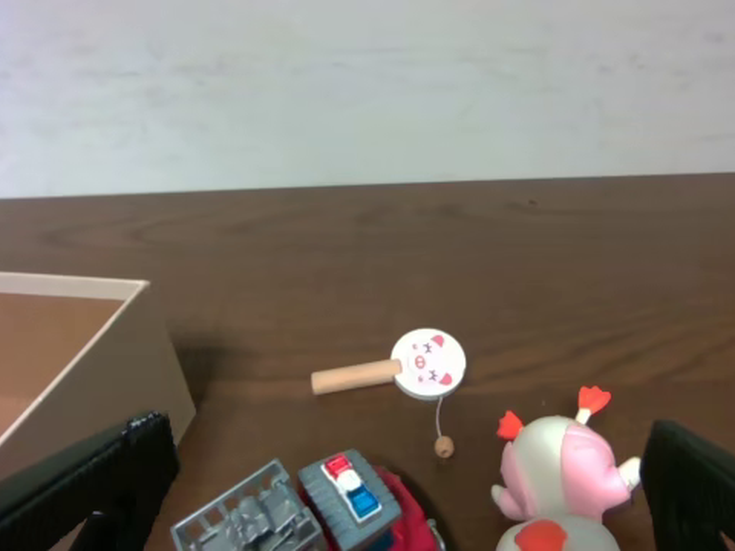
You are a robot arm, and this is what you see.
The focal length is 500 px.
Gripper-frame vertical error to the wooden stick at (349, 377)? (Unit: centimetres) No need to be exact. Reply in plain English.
The up/down offset of the wooden stick at (349, 377) from the tool axis, in the gripper frame, is 12cm down.
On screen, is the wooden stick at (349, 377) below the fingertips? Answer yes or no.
No.
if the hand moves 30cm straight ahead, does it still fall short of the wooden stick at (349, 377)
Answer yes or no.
no
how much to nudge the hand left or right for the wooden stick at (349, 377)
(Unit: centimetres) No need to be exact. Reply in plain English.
The arm's lateral step to align the jaws with the wooden stick at (349, 377) is 3cm to the left.
